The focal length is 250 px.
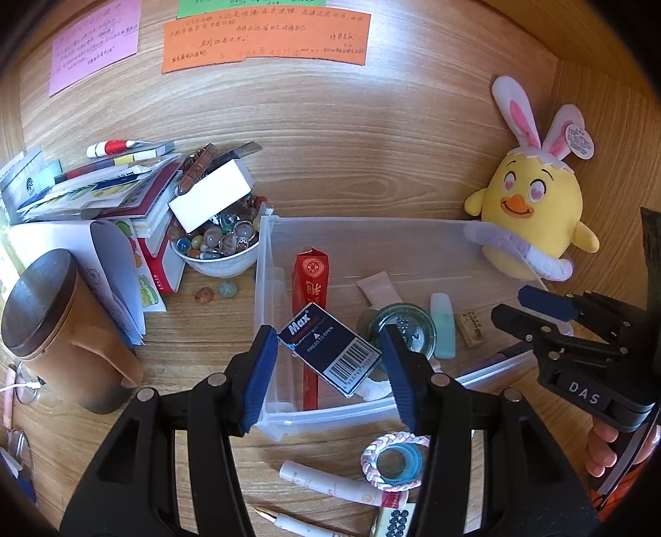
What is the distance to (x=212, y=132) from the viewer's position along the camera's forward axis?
0.721ft

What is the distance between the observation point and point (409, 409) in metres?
0.07

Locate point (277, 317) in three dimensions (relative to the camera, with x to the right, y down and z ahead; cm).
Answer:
(-4.3, 4.1, 20.4)

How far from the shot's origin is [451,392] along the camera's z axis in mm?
65

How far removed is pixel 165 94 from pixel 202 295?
218 millimetres

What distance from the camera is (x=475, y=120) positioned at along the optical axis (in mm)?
256

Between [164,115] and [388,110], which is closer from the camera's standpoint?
[164,115]

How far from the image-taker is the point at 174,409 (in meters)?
0.06

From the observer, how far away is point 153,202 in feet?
0.53

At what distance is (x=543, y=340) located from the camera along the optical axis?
4.13 inches

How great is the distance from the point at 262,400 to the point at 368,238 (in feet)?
0.60

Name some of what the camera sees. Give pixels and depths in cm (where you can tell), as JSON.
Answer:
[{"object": "white pen", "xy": [331, 483], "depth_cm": 11.4}, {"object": "clear plastic bin", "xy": [372, 231]}, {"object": "braided ring", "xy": [393, 459]}, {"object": "brown mug", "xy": [54, 331]}, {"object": "blue Max staple box", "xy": [331, 347], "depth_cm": 11.5}, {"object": "red packet", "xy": [310, 281], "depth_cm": 18.6}]

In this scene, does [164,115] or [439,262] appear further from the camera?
[439,262]

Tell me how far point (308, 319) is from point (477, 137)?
1.089ft

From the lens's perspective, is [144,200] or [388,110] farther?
[388,110]

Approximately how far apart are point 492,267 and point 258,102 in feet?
1.12

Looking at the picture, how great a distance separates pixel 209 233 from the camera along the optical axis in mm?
205

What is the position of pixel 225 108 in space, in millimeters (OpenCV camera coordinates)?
(-107, -162, 206)
